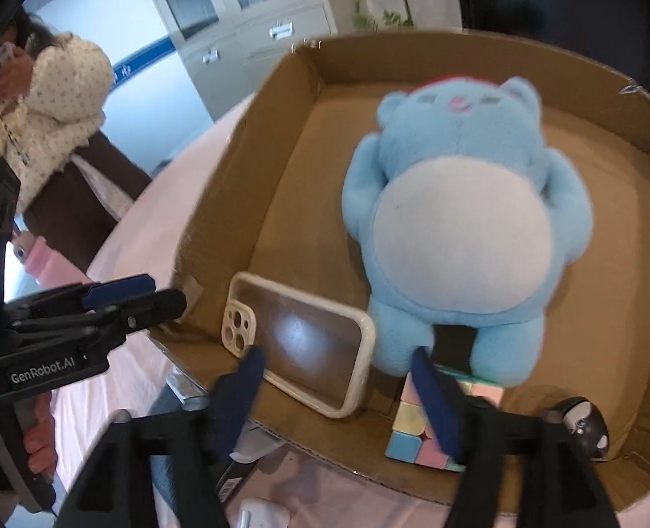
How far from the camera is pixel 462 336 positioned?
0.168 m

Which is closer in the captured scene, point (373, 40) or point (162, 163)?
point (373, 40)

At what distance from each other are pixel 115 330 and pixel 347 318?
141 mm

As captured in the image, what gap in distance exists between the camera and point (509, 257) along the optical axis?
10.7cm

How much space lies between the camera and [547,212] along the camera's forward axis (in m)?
0.106

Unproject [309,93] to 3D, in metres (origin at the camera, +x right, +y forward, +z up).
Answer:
(-0.020, 0.269, 0.196)

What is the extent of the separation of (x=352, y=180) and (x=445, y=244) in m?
0.091

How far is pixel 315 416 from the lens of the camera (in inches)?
6.24

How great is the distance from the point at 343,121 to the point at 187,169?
0.414 meters

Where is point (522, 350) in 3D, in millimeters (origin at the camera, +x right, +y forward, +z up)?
(107, 114, -46)

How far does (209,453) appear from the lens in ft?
0.189

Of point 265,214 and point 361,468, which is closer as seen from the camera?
point 361,468

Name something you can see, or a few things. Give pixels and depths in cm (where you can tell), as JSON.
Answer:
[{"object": "blue plush bear", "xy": [461, 232], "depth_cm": 11.7}, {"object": "person", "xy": [56, 125]}, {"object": "white earbud case", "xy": [263, 519]}, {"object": "clear phone case", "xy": [310, 357]}, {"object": "pastel cube", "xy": [408, 428], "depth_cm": 12.5}, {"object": "pink bottle", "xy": [47, 268]}]

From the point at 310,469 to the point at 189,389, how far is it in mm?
113

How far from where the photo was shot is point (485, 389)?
11.4 centimetres

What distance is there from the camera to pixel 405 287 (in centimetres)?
13.9

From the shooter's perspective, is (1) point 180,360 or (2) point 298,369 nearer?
(1) point 180,360

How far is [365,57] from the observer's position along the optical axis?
23.0 centimetres
